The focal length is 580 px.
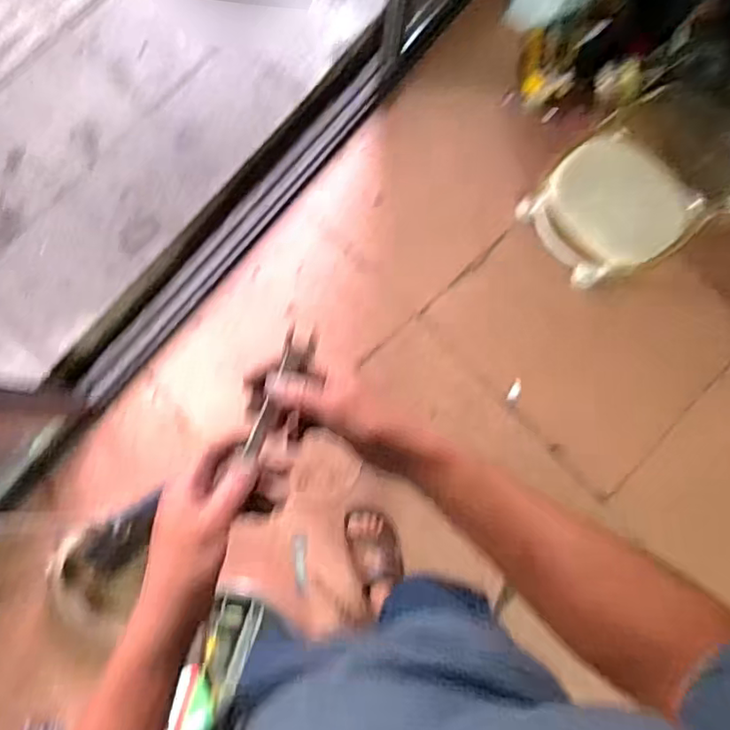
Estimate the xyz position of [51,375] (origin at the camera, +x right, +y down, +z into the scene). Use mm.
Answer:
(-721, 20, 1287)

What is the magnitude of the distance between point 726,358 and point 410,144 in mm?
894

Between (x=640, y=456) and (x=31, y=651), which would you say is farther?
(x=640, y=456)

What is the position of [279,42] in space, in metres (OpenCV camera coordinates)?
(-0.218, -0.822, 1.366)

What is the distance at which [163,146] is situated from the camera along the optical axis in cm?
131.3

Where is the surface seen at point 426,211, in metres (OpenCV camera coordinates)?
(0.151, -0.390, 1.426)

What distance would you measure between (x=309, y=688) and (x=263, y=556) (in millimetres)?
1026

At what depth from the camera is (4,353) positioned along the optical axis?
4.097ft

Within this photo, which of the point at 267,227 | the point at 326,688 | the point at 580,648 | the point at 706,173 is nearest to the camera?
the point at 326,688

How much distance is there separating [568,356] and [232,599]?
37.04 inches

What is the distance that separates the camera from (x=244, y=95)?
1.34m

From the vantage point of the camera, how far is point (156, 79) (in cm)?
132.1

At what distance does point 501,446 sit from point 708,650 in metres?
0.99

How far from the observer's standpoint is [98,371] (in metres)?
1.32

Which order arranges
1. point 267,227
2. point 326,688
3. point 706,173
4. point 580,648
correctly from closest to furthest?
point 326,688 < point 580,648 < point 706,173 < point 267,227

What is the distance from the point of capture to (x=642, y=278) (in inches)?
55.24

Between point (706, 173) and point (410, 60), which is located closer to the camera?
point (706, 173)

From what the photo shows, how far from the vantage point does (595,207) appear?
127.3cm

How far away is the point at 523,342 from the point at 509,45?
2.562 feet

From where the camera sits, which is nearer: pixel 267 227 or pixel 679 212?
pixel 679 212

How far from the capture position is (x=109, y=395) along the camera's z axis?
133.7 cm

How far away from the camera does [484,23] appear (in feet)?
4.83

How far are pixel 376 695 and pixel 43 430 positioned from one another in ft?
3.91
